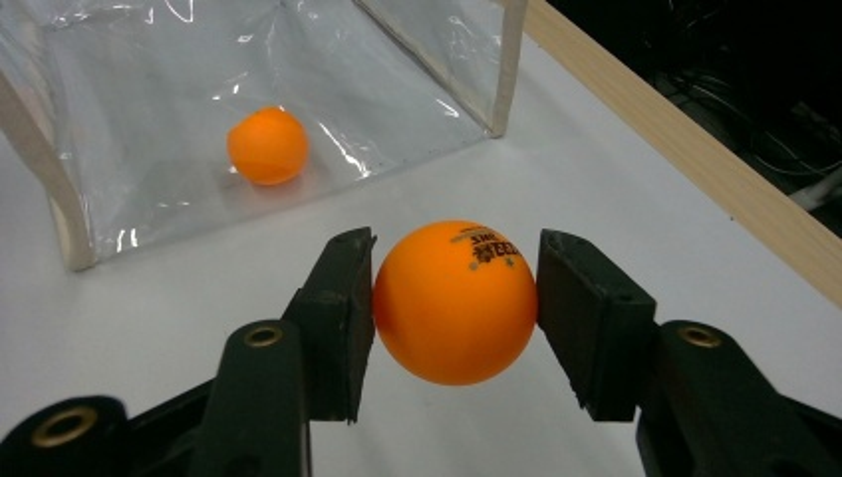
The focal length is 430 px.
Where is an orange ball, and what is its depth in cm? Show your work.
Position in the image: (453, 283)
Edges: (374, 303), (537, 303)
Size in pixels = 537 - 374 = 163 px
Physical size ≈ 3.2 cm
Distance from the camera = focal length × physical size / size in pixels = 430 × 3.2 / 163 = 8.4 cm
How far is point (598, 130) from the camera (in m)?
0.309
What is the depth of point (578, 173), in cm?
27.9
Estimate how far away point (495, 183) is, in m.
0.262
